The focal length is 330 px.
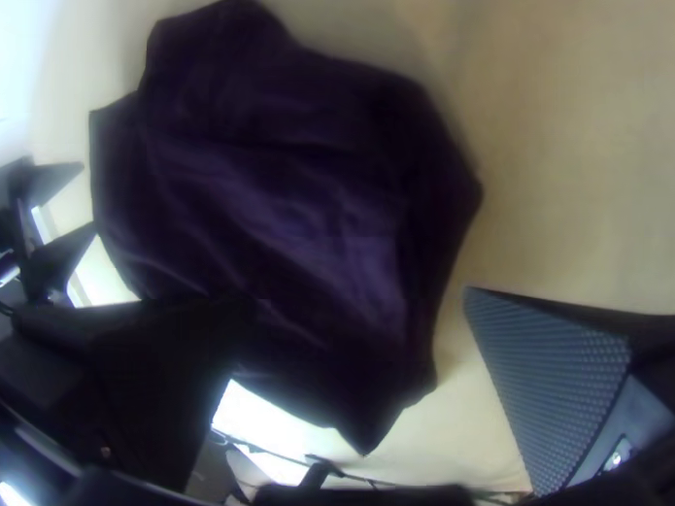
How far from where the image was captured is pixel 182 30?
0.160 metres

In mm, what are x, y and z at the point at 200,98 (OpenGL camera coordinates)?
(-70, 75, -144)

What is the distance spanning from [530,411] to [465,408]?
18.9 centimetres

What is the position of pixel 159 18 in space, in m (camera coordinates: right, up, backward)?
(-0.144, 0.173, -0.183)

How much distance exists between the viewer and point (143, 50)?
0.671ft

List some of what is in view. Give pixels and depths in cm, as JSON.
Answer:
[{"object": "shirt", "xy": [286, 183], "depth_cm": 13.2}]

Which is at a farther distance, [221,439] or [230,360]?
[221,439]

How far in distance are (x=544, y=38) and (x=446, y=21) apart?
45 mm

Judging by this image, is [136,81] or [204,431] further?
[136,81]

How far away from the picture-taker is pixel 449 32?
0.385 ft

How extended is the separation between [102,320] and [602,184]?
7.25 inches

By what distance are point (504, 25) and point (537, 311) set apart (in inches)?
4.73

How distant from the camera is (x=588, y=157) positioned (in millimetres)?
115

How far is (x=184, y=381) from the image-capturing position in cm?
7.0

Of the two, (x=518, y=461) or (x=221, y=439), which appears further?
(x=221, y=439)

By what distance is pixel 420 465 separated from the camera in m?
0.307

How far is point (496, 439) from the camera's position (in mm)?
234

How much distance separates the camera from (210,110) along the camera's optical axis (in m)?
0.143
